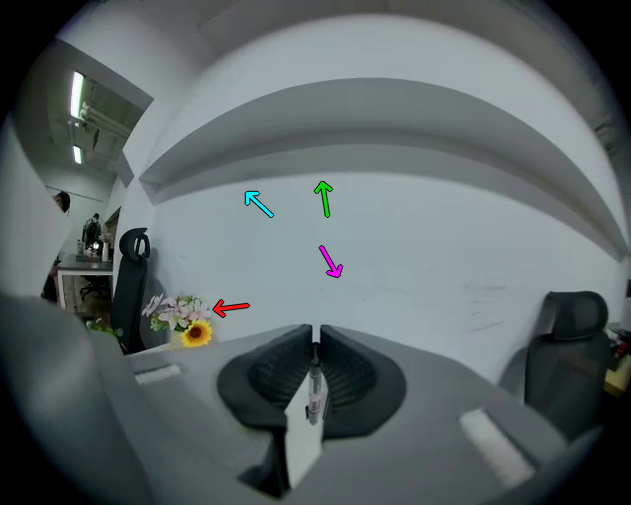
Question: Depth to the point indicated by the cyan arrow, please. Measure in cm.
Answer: ~42.6 cm.

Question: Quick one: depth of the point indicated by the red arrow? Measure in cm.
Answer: ~42.7 cm.

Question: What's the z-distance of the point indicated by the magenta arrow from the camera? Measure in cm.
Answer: ~34.0 cm.

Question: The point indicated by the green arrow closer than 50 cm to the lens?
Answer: Yes.

